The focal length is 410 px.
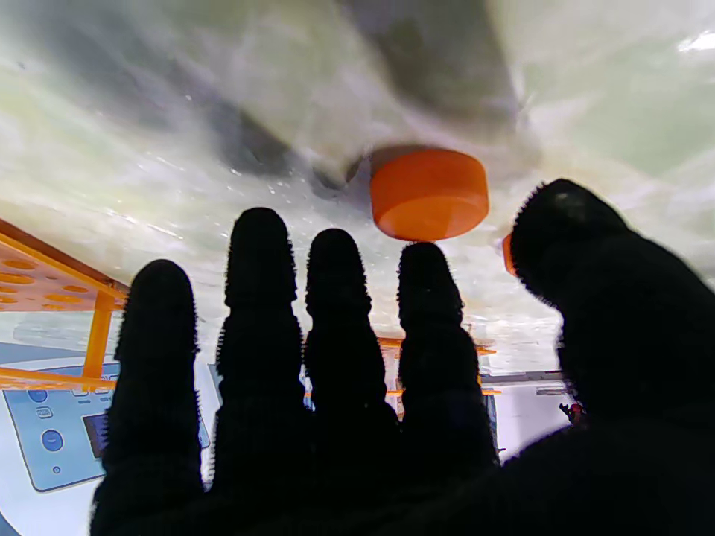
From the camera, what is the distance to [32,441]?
525 mm

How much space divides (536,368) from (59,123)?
2.843 ft

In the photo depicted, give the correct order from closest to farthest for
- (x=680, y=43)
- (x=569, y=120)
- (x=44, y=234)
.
(x=680, y=43), (x=569, y=120), (x=44, y=234)

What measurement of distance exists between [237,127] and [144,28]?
2.9 cm

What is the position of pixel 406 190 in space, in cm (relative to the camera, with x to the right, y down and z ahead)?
(1.3, -2.1, 11.1)

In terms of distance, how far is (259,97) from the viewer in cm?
8.8

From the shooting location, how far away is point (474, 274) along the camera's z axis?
0.212 metres

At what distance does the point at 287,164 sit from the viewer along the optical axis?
0.113m

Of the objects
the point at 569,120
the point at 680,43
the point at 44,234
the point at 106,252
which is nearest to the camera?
the point at 680,43

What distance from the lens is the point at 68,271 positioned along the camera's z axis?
0.579 ft

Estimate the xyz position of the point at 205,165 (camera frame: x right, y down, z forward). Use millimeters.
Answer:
(-43, -29, 113)

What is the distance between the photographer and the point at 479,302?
10.79 inches

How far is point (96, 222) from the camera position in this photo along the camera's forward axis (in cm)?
14.7

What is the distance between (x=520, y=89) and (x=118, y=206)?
126 millimetres

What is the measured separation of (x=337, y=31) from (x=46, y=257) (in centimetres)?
15.8

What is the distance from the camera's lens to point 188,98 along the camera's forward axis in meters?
0.088

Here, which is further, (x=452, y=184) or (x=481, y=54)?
(x=452, y=184)

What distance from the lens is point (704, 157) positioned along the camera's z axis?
11.3 centimetres

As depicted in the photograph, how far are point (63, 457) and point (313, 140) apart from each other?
671mm

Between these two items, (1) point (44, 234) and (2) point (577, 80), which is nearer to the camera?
(2) point (577, 80)

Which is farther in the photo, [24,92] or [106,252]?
[106,252]

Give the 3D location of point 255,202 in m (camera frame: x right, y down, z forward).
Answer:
(-0.034, -0.022, 0.133)

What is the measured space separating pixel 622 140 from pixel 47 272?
21.9cm
